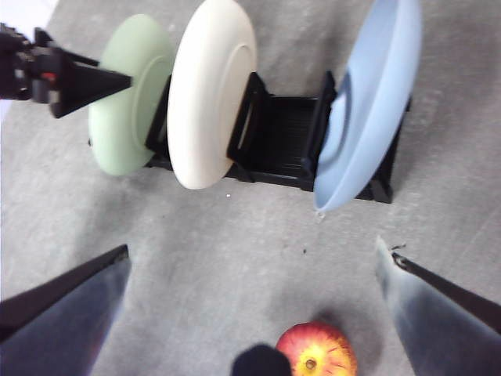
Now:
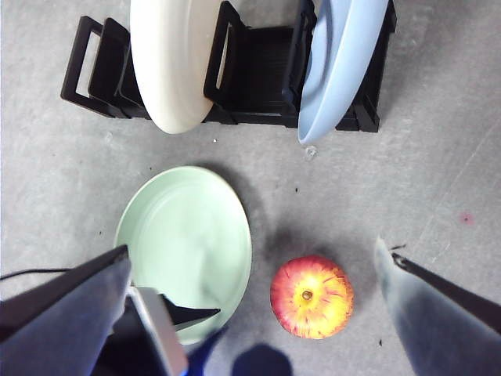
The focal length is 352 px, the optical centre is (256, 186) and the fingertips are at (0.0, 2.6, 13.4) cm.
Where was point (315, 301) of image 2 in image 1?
[318, 371]
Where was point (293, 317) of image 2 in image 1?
out of view
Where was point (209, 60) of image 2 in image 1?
[234, 124]
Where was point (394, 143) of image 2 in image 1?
[402, 215]
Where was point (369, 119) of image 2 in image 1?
[382, 190]
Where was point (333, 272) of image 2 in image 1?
[338, 342]
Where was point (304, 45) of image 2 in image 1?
[324, 116]
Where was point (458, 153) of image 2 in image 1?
[464, 231]
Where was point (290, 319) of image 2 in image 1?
out of view
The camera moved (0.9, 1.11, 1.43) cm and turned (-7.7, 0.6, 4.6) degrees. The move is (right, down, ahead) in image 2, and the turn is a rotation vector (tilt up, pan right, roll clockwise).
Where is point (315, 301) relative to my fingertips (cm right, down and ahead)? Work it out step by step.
Same point in image 1: (318, 371)
Lens distortion: small
With the camera's turn undone = (318, 371) rotated by (7.7, -0.6, -4.6) degrees = (323, 309)
Parallax in x = 323 − 315 = 8 px, too small to triangulate
Estimated depth ≈ 29.2 cm
Right of the camera = (x − centre x) × depth / focal length = (315 − 256) × 29.2 / 352 = 4.9 cm
Down from the camera = (y − centre y) × depth / focal length = (301 − 186) × 29.2 / 352 = 9.5 cm
Offset = (right, down, depth) − fingertips = (4.9, 9.5, 29.2) − (0.0, 2.6, 13.4) = (4.9, 6.9, 15.8) cm
Would closing now pinch that exact spot? no
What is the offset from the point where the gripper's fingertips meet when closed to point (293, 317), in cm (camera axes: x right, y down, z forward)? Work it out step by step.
Same point in image 1: out of view, so can't triangulate
Estimated depth ≈ 29.5 cm
Right of the camera = (x − centre x) × depth / focal length = (293 − 256) × 29.5 / 352 = 3.1 cm
Down from the camera = (y − centre y) × depth / focal length = (317 − 186) × 29.5 / 352 = 11.0 cm
Offset = (right, down, depth) − fingertips = (3.1, 11.0, 29.5) − (0.0, 2.6, 13.4) = (3.1, 8.4, 16.1) cm
Would closing now pinch that exact spot? no
